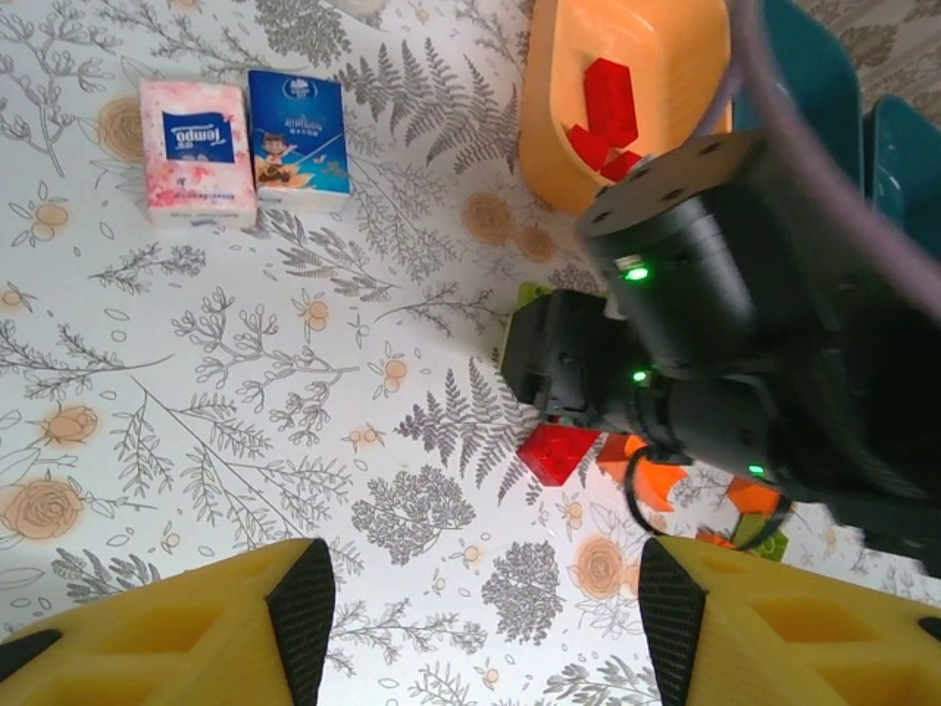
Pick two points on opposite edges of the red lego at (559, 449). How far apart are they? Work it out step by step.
True size ≈ 3.6 cm
Opposite edges: (534, 430), (577, 463)
Size in pixels = √((577 - 534)² + (463 - 430)²) = 54 px
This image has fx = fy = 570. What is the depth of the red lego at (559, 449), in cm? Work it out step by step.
Distance = focal length × true size / size in pixels = 570 × 3.6 / 54 = 38.0 cm
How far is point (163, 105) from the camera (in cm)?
29.5
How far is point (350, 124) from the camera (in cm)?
37.1
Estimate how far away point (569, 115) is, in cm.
45.3
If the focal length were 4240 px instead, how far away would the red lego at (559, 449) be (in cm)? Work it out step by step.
Distance = focal length × true size / size in pixels = 4240 × 3.6 / 54 = 282.7 cm
